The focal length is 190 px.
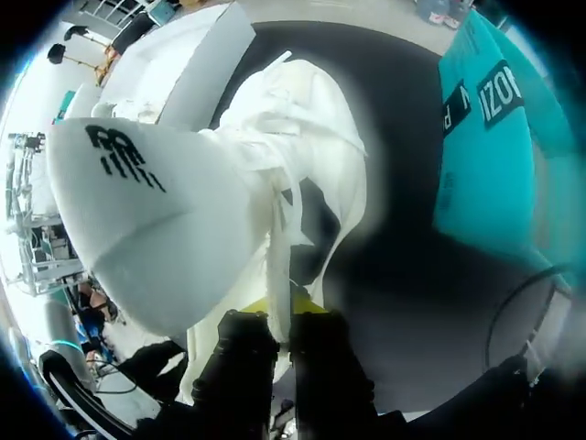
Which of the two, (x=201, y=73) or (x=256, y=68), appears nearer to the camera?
(x=201, y=73)

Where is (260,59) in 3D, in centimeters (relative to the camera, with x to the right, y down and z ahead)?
(-4.4, -26.8, 23.1)

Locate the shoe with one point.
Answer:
(276, 165)

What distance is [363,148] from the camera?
206 millimetres

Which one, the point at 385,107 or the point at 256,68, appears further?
the point at 256,68

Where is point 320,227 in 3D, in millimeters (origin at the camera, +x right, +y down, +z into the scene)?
(41, 6, 232)

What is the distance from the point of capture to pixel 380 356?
221mm

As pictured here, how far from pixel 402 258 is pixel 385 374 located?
21.4 cm

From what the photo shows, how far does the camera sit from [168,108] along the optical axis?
0.171 metres

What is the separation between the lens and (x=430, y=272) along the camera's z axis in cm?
19.9

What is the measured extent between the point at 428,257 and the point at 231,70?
1.329ft

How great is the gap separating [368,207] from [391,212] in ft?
0.099

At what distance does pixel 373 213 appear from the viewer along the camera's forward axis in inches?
8.47

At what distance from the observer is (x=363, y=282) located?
22.3 centimetres

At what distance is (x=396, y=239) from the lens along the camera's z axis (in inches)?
8.26

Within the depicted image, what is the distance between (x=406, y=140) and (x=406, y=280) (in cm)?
17.9

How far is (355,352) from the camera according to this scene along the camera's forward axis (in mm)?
231
